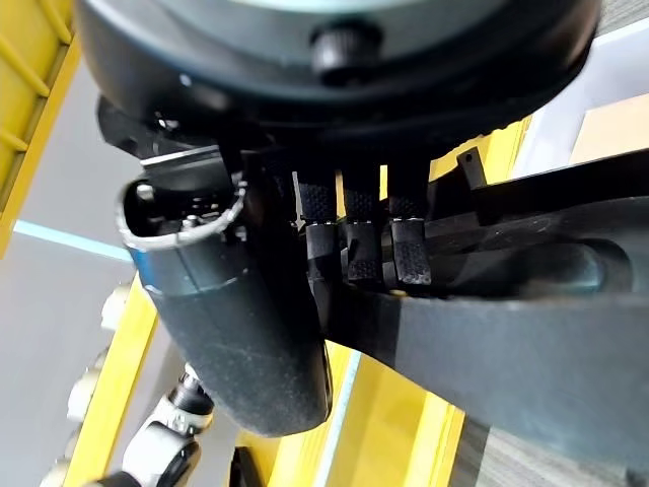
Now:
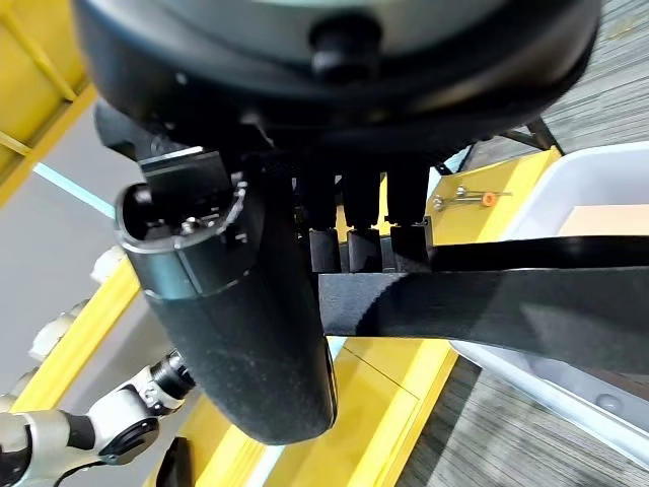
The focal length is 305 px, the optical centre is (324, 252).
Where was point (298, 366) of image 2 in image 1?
on the gripper
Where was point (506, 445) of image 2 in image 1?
hidden
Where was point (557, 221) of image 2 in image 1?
[570, 137]
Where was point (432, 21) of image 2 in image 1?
on the gripper
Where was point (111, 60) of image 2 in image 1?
on the gripper
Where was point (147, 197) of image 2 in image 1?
on the gripper
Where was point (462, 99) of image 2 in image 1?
on the gripper
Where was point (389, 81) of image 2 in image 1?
on the gripper
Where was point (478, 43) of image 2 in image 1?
on the gripper
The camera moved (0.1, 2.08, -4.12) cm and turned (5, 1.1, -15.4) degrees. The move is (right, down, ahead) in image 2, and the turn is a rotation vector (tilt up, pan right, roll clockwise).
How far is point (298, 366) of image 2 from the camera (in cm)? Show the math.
Match in image 1: it moves with the camera, so can't triangulate
Depth by eye: about 7.9 cm
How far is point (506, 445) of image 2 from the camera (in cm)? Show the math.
Match in image 1: hidden, so can't triangulate
Depth by eye: about 77.3 cm
